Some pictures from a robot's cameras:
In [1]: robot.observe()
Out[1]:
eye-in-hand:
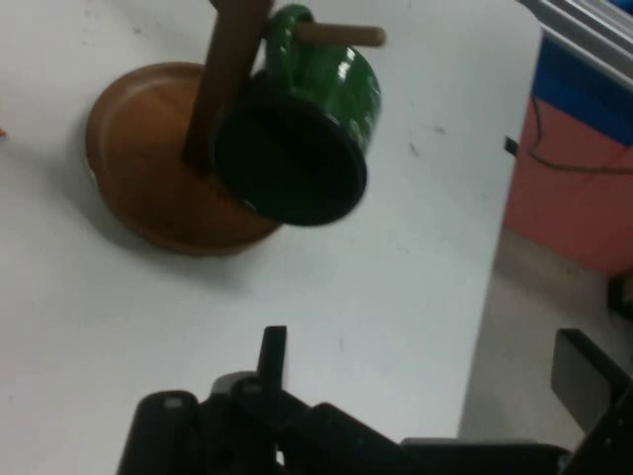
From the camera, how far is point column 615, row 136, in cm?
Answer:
104.8
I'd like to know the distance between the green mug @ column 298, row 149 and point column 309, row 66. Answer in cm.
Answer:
6.4
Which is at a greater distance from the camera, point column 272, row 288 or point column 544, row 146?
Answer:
point column 544, row 146
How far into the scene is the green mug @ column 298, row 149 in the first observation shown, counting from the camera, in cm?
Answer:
37.3
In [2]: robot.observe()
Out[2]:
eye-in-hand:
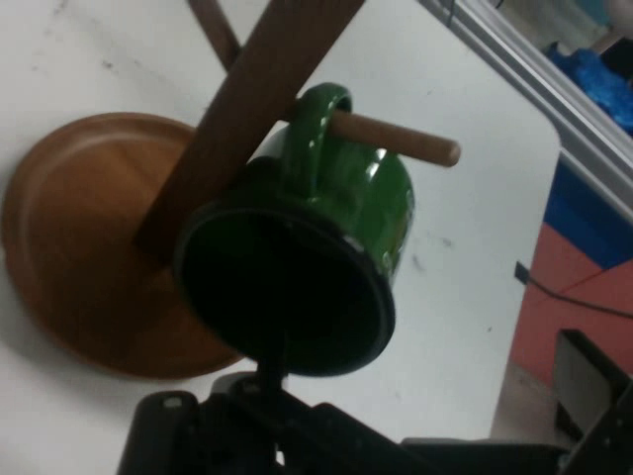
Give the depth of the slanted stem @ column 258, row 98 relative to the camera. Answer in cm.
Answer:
21.2
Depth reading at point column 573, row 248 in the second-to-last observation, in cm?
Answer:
131.5
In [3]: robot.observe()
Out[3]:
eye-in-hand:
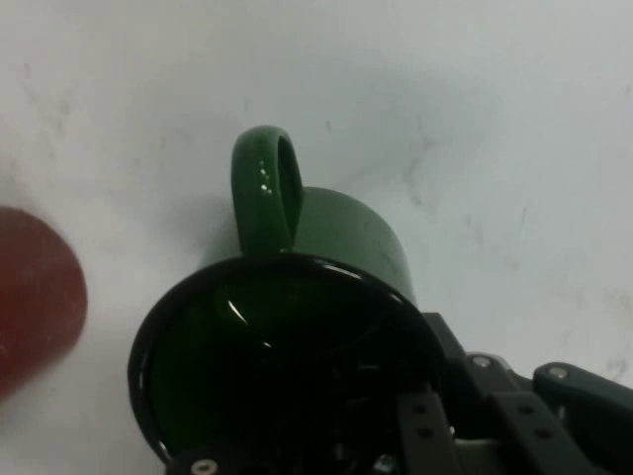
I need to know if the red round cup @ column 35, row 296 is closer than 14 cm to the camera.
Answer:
Nope
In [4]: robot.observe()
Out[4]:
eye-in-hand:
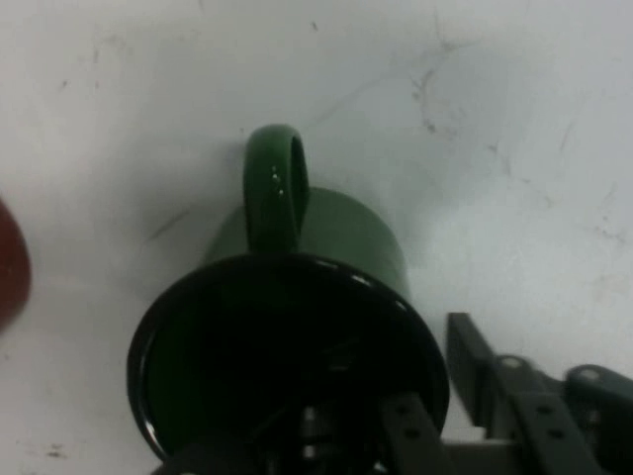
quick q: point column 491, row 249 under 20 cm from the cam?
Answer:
Nope
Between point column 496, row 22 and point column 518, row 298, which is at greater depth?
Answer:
point column 518, row 298
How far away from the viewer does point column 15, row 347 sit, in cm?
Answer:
27.1
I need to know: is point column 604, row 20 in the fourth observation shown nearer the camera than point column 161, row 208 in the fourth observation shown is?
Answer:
Yep
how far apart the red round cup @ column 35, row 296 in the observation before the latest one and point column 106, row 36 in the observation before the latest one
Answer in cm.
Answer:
12.3
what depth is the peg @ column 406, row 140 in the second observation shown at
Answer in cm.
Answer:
20.3
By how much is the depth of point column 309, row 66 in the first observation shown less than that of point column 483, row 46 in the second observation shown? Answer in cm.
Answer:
43.9
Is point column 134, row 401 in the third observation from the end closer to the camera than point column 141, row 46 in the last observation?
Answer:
Nope
